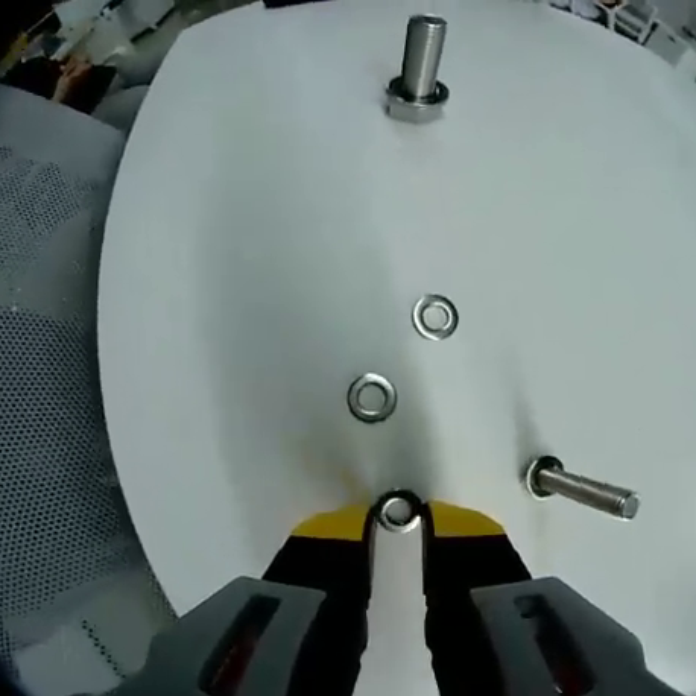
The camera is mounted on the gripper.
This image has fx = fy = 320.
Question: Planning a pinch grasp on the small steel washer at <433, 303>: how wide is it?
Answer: About 1.9 centimeters.

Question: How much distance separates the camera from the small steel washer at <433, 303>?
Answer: About 13.3 centimeters.

